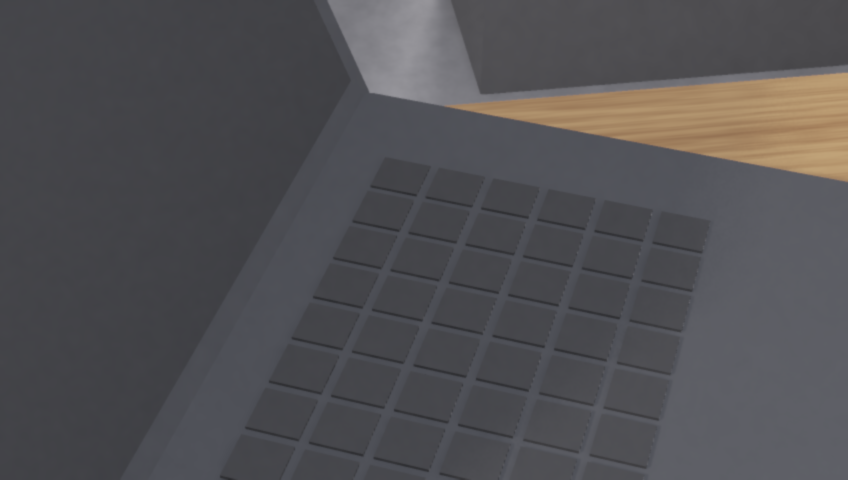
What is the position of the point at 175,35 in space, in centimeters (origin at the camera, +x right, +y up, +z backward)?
(-7.3, 6.0, -48.5)

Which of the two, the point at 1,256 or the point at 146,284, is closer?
the point at 1,256

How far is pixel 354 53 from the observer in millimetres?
2202

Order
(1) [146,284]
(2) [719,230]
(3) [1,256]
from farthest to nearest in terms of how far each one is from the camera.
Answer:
(2) [719,230]
(1) [146,284]
(3) [1,256]

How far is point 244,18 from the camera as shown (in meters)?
0.521

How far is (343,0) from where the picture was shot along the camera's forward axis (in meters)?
2.301

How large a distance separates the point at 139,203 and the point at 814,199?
0.742 feet

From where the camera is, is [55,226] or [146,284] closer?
[55,226]

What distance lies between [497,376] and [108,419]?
114 mm

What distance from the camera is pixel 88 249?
0.437m

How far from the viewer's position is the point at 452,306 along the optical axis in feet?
1.649

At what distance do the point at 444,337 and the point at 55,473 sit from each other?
5.08 inches

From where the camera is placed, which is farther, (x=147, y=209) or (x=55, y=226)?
(x=147, y=209)

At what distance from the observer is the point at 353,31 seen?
7.357 ft

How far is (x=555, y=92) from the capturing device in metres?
2.141

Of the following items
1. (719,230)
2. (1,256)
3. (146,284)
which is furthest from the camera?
(719,230)

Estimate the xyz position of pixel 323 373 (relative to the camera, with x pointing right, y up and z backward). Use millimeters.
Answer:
(-29, -39, -480)

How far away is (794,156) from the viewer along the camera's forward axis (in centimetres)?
58.3

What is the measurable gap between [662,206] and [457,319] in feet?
0.291

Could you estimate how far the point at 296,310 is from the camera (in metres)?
0.502

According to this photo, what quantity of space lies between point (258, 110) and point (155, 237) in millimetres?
74

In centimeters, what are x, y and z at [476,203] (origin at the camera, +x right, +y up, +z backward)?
(1.7, 1.2, -54.2)

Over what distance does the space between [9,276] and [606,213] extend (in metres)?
0.208
